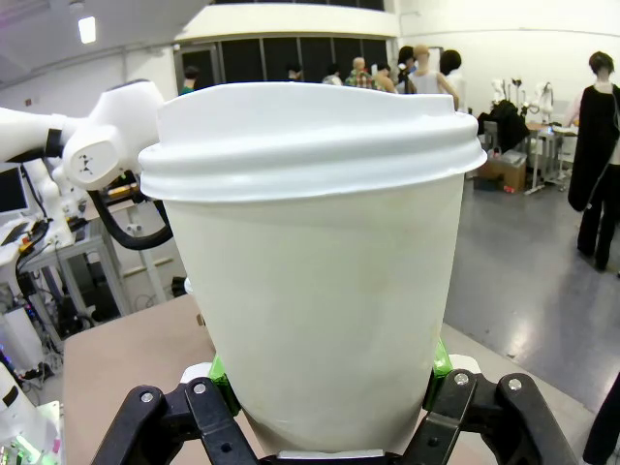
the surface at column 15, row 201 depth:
214.6 cm.
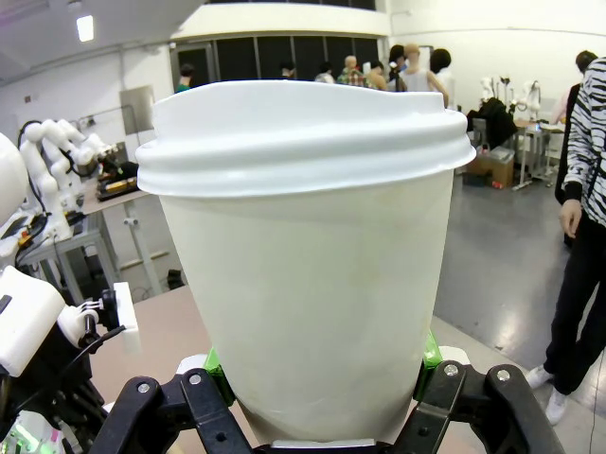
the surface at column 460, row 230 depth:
296.9 cm.
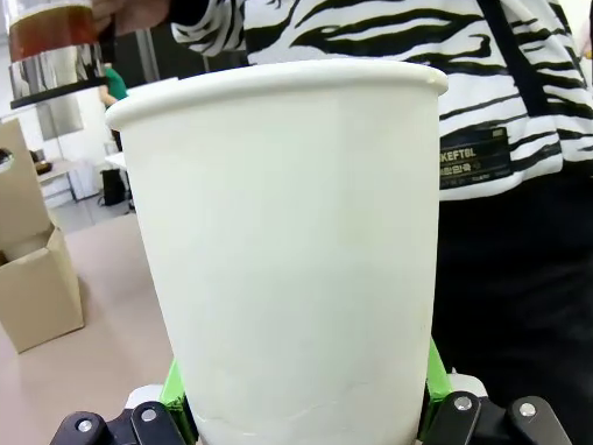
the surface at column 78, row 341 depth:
36.2 cm.
